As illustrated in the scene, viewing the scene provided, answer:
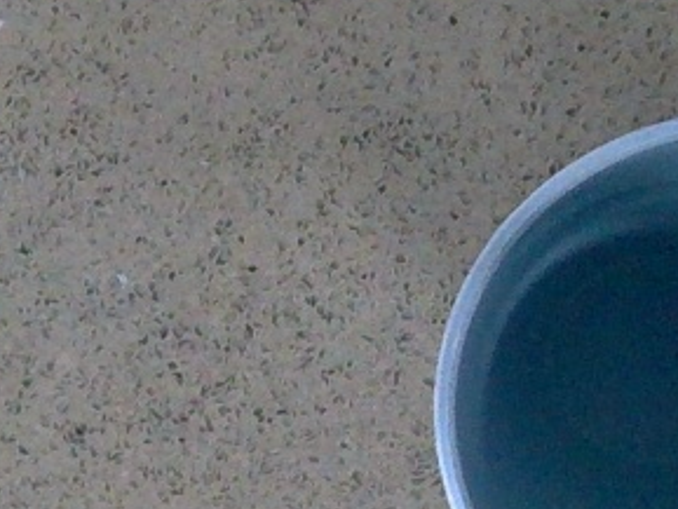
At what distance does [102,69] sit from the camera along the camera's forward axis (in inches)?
9.63

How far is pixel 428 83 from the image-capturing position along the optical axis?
23.0 centimetres

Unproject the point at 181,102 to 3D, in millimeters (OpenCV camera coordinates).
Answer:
(-41, -39, 240)

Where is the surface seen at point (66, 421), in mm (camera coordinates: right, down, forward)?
(-71, 43, 239)

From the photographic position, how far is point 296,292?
231 mm

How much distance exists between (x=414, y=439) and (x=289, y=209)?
2.50 inches

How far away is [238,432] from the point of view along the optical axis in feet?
0.758

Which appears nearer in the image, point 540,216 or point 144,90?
point 540,216

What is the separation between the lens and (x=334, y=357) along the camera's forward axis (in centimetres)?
22.8

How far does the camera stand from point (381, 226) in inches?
9.02

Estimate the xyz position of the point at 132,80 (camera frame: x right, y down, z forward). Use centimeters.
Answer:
(-5.4, -4.5, 24.3)

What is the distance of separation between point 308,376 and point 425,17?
9.2 cm

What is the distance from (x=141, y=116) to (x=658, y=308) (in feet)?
0.440

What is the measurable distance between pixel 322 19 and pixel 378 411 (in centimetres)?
9.8

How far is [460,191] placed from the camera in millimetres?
227

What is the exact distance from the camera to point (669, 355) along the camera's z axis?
8.36 inches

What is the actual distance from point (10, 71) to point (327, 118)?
0.089 meters

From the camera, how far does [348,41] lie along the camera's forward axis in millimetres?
235

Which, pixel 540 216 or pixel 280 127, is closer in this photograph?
pixel 540 216

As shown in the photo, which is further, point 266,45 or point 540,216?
point 266,45

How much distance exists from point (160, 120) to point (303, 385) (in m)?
0.077
